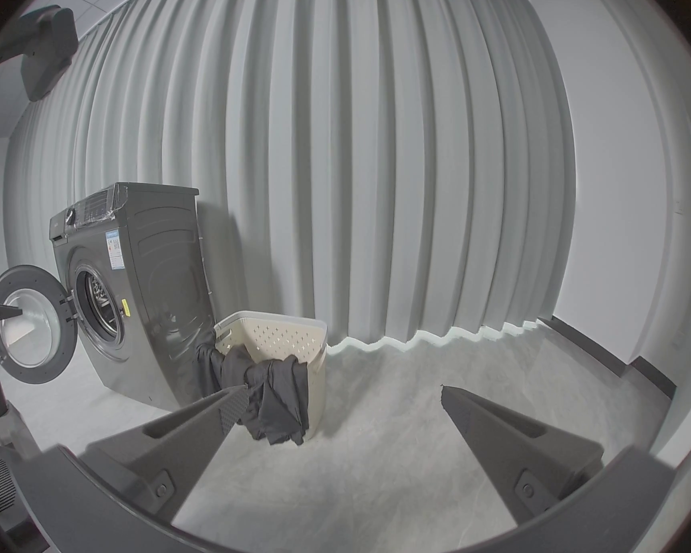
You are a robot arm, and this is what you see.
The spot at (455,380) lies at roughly 33.2 inches from the camera.
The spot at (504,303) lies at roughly 43.7 inches from the camera.
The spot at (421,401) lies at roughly 29.2 inches from the camera.
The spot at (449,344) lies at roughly 44.2 inches from the camera.
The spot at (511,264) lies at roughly 40.7 inches from the camera.
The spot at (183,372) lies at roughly 24.0 inches from the camera.
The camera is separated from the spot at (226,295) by 39.2 inches.
